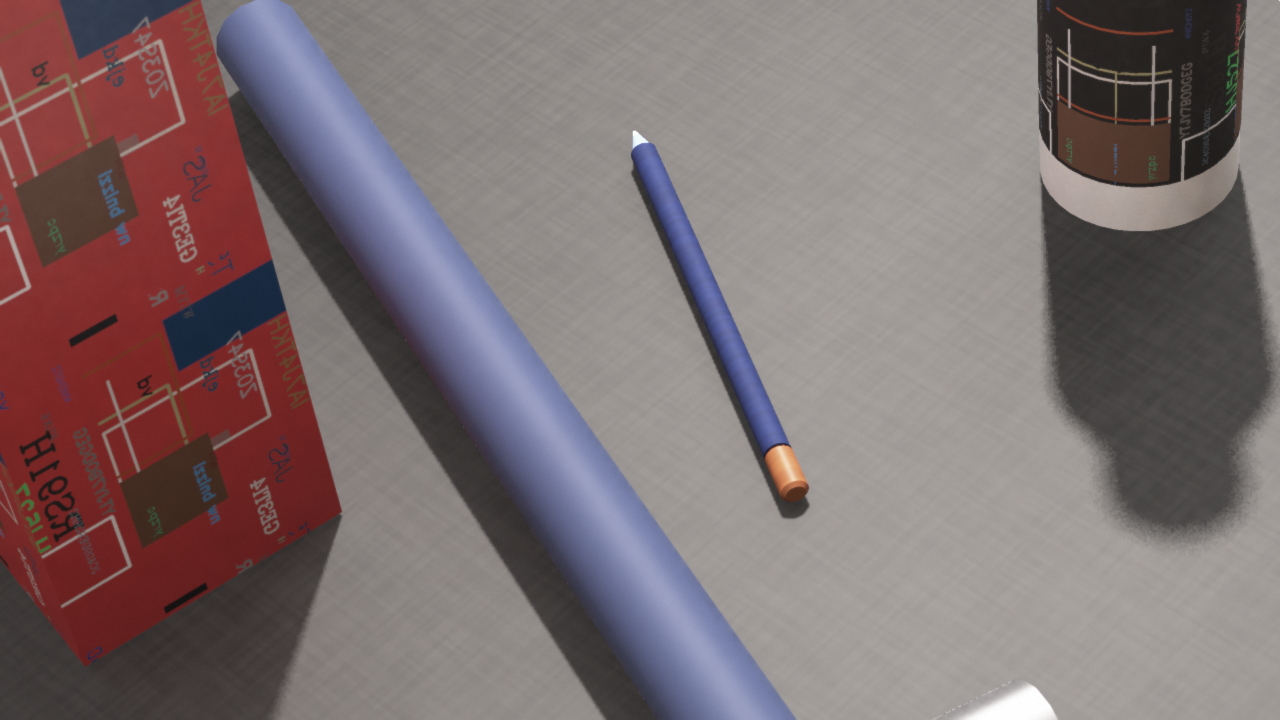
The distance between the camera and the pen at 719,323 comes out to 0.721 m.
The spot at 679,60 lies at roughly 0.803 m from the camera.
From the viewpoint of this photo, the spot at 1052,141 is 0.735 m away.
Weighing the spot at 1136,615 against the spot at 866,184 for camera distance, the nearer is the spot at 1136,615.
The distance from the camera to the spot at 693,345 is 0.727 m.
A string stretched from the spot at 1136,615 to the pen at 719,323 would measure 0.131 m.
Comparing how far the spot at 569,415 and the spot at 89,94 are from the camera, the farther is the spot at 569,415.
